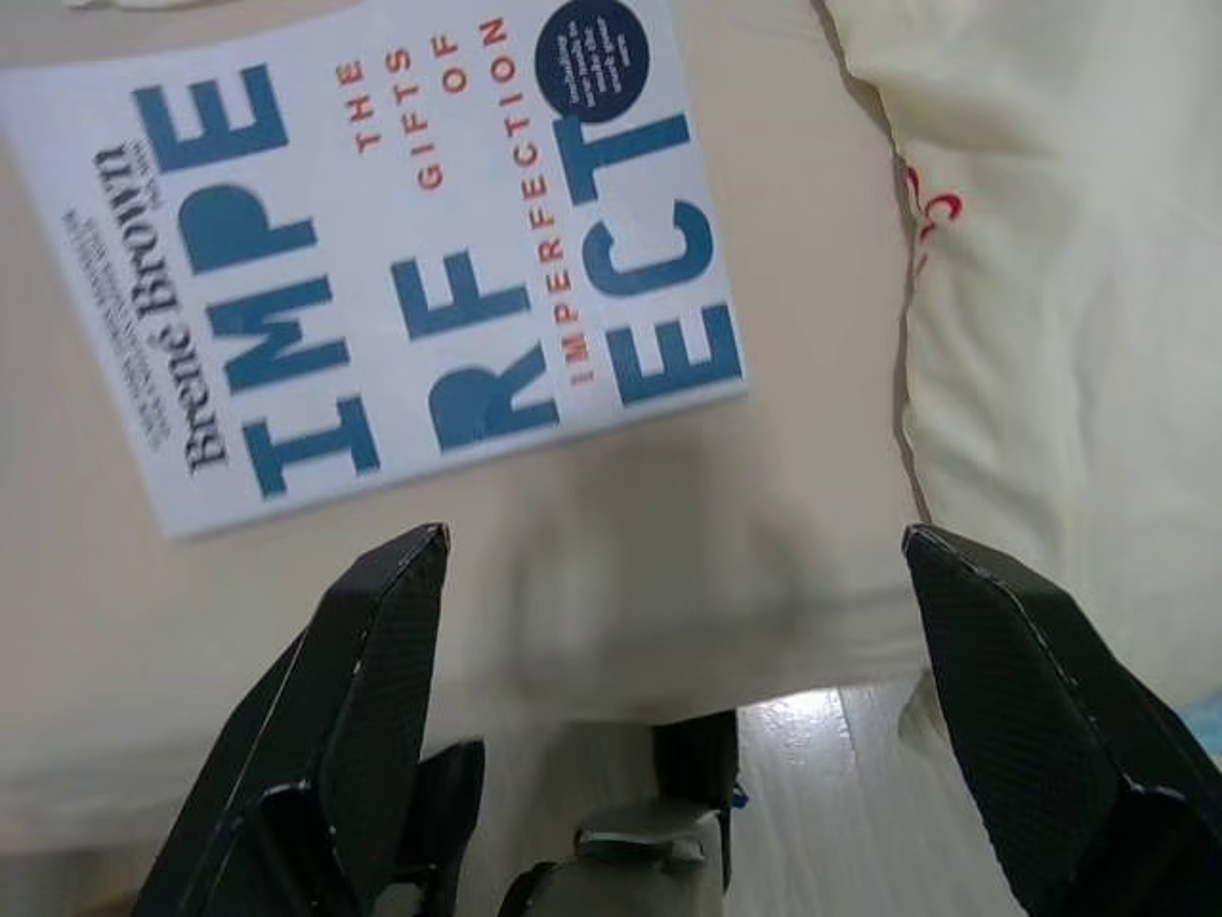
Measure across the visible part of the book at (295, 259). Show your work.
True size ≈ 22.7 cm
Edges: (76, 308), (703, 171)
Size in the image = √((703 − 76)² + (308 − 171)²) = 642 px
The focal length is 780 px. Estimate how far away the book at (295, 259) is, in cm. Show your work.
Depth = focal length × true size ÷ size in the image = 780 × 22.7 ÷ 642 = 27.6 cm
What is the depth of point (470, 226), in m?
0.277
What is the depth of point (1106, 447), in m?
0.259
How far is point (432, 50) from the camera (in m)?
0.267
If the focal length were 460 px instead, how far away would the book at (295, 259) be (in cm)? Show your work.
Depth = focal length × true size ÷ size in the image = 460 × 22.7 ÷ 642 = 16.3 cm
